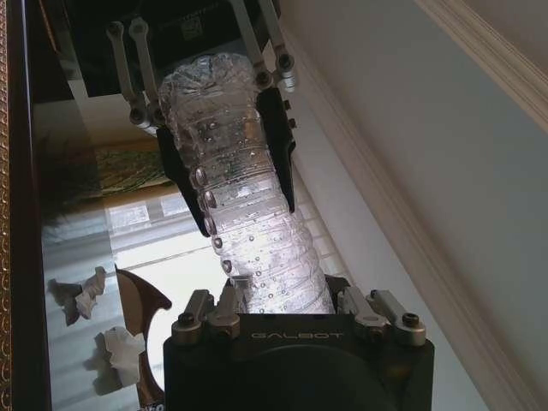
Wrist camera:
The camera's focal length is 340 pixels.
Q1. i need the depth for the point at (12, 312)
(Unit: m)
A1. around 0.300 m

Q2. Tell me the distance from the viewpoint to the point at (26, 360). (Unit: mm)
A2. around 277 mm

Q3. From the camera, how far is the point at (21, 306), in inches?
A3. around 11.9 in

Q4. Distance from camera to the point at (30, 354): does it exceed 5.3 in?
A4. yes

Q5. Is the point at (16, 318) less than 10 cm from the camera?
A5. no

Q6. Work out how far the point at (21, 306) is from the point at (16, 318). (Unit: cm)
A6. around 1.0 cm

